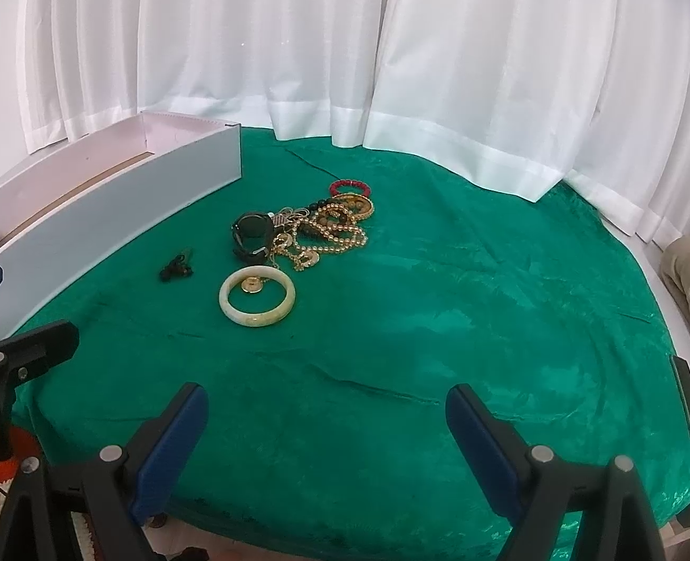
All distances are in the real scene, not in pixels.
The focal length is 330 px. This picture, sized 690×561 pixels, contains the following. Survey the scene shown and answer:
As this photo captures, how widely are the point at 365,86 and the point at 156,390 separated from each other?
0.638 m

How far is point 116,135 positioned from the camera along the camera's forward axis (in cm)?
47.7

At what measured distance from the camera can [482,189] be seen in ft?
2.014

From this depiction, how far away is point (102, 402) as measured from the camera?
203 mm

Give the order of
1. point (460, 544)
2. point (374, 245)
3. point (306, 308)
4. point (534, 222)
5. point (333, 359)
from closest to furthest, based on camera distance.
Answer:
point (460, 544) < point (333, 359) < point (306, 308) < point (374, 245) < point (534, 222)

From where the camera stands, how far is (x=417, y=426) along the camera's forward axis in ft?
0.792

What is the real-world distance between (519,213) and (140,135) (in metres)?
0.776

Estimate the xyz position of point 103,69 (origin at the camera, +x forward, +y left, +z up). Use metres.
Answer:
(0.579, 0.672, 0.612)

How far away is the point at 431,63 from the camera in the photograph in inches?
21.14

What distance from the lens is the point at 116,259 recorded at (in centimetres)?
32.4

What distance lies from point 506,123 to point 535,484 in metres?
0.683

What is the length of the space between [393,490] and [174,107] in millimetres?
898

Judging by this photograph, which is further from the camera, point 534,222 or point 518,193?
point 518,193

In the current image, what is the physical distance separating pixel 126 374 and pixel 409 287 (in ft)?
0.997

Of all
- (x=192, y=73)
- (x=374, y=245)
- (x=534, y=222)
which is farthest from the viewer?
(x=192, y=73)

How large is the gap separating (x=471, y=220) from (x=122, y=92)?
0.929 metres

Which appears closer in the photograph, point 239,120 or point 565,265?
point 565,265

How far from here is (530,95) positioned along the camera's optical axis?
1.660 ft

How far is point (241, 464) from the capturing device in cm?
19.9

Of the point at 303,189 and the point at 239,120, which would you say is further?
the point at 239,120

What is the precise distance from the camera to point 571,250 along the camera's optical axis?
48.5 cm

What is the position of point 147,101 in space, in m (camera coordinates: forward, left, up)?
(0.624, 0.495, 0.467)

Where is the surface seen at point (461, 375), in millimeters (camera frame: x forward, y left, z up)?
(283, -110, -88)
